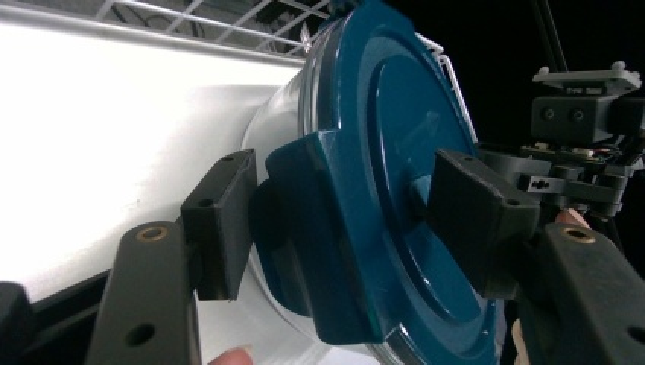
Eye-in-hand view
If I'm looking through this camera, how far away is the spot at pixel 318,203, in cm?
6.7 centimeters
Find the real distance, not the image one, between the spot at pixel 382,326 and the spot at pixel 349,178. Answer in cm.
3.0 centimeters
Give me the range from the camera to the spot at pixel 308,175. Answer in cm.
6.7 centimeters
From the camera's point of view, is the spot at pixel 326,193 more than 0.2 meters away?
no
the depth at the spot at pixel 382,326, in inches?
2.6 inches
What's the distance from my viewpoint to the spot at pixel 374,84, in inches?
3.7 inches
